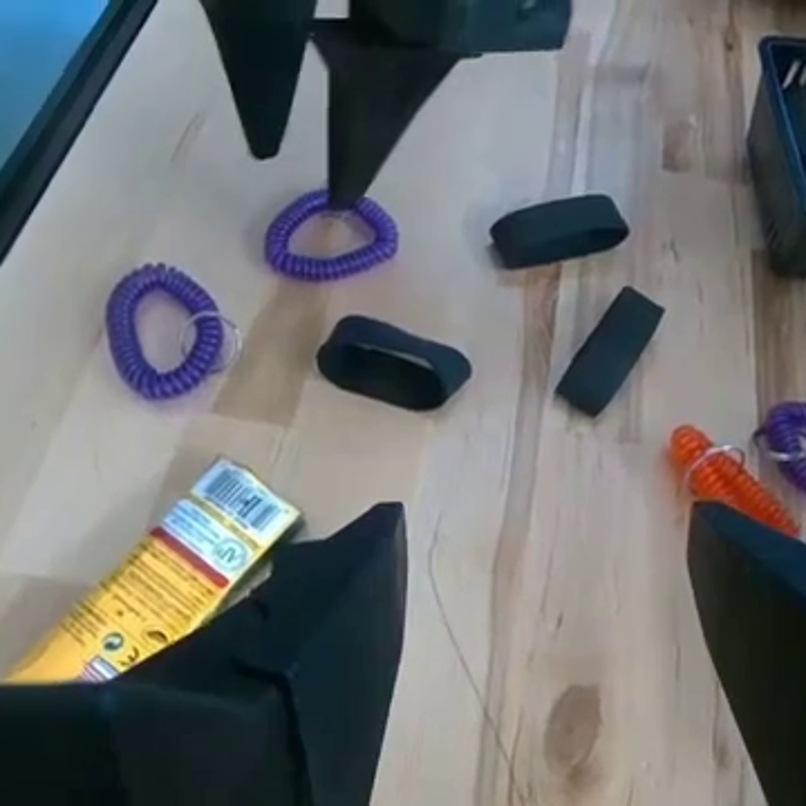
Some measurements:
How far are the gripper fingertips from the yellow box seen at <157, 596> (millimeters)? Reply in plain English.
Answer: Approximately 168 mm.
What side-to-side motion aligns the claw with the orange coil seen at <719, 482> (millimeters)? Reply in plain English.
Answer: Around 73 mm to the right.
What forward distance along the gripper's pointing direction separates the fingertips from the purple coil seen at <157, 383> (millimeters)? Reply in plain English.
Answer: The purple coil seen at <157, 383> is 156 mm ahead.
